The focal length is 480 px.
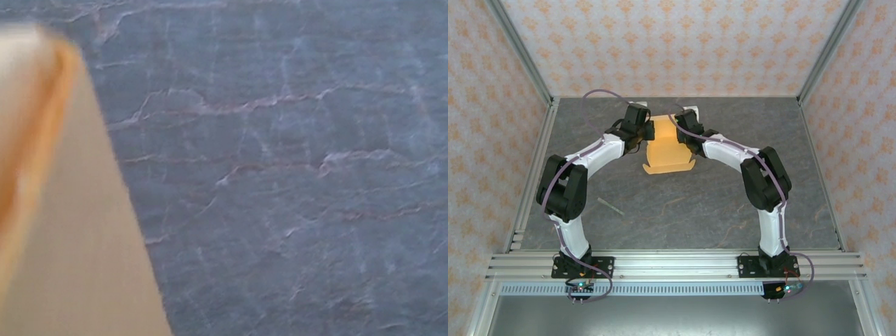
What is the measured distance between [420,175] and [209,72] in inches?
4.60

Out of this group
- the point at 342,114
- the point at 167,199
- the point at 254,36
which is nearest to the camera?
the point at 167,199

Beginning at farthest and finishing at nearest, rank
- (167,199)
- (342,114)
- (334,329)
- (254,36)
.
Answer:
(254,36)
(342,114)
(167,199)
(334,329)

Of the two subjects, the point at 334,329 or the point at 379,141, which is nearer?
the point at 334,329

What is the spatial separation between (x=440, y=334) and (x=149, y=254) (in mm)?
125

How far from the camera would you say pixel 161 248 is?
0.204m

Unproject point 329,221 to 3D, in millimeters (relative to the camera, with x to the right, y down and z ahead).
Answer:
(47, 24, 212)

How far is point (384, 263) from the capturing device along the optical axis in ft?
0.664

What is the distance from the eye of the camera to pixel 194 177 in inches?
8.71

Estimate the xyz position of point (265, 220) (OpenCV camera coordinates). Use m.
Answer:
(0.018, 0.024, 0.211)

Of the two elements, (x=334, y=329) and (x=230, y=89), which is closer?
(x=334, y=329)

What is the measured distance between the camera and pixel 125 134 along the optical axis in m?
0.232

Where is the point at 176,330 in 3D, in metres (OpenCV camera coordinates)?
(-0.019, 0.066, 0.187)

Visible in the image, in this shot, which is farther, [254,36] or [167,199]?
[254,36]

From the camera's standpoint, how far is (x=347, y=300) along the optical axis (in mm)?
194

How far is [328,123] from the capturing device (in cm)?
23.8

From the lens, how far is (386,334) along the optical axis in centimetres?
18.7

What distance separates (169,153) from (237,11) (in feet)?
0.324

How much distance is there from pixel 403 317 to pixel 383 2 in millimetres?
180

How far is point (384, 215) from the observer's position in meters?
0.214

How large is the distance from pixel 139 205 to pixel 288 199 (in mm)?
68

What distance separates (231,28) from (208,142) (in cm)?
7.4

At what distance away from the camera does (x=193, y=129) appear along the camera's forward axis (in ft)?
0.768
